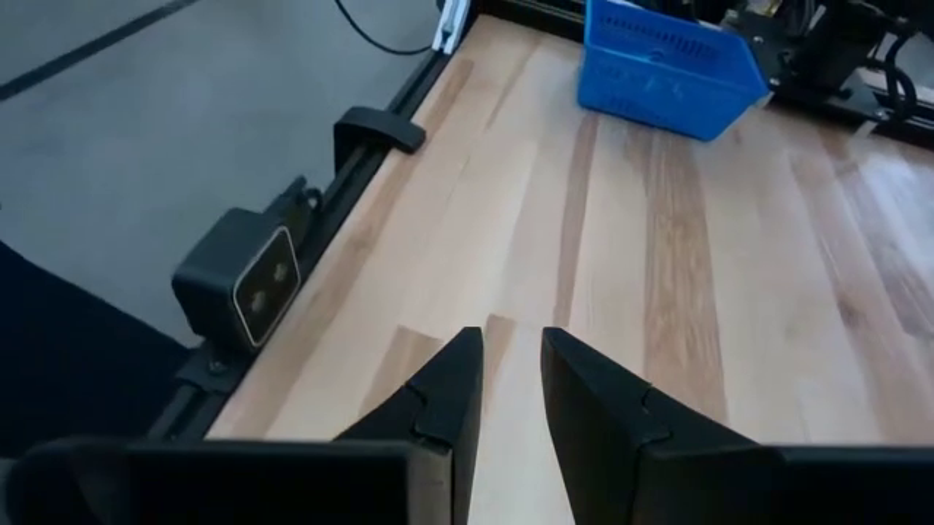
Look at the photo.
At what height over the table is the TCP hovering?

To bring its tips level with the table, the hand must descend 11.8 cm.

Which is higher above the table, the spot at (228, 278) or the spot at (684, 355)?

The one that's higher is the spot at (228, 278).

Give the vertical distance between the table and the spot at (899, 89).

Measured up from the table, the spot at (899, 89) is at 4.0 cm.

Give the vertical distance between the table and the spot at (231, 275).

Measured up from the table, the spot at (231, 275) is at 5.4 cm.

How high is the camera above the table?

The lens's height over the table is 21.0 cm.

